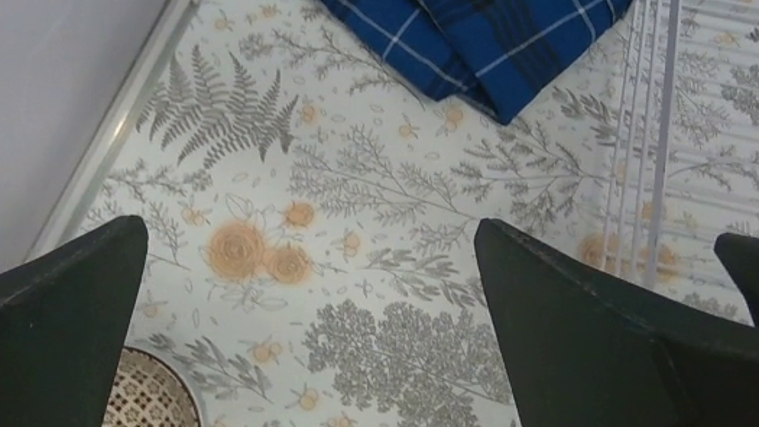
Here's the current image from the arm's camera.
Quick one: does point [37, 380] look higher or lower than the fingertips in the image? lower
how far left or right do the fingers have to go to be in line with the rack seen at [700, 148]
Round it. right: 12 inches
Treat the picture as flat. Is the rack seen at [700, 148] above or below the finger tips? above
